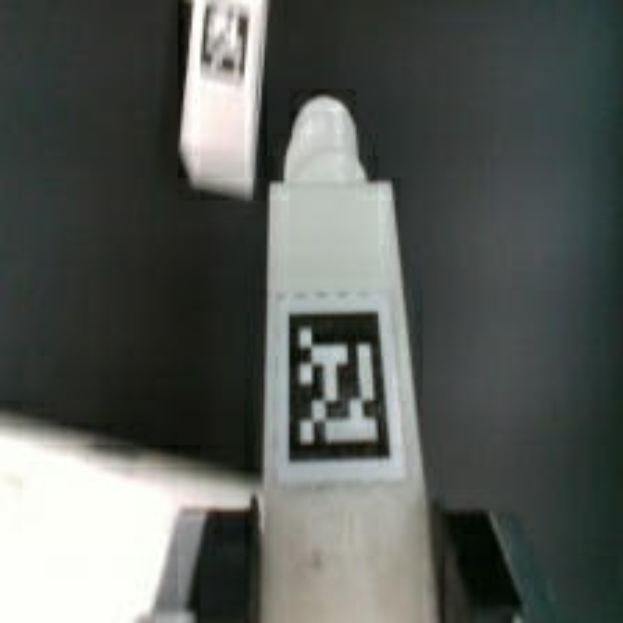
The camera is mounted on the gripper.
Query: Looking at this photo, what's the depth of the spot at x=157, y=490, in meters?
Result: 0.206 m.
Query: how far apart the spot at x=34, y=362 and the spot at x=157, y=490
(in meters)
Result: 0.067 m.
Query: Depth reading at the spot at x=524, y=115, in meters?
Result: 0.238 m.
Query: Give the 3D distance separating the spot at x=396, y=68 and the spot at x=301, y=98. (in meters)
Result: 0.051 m.
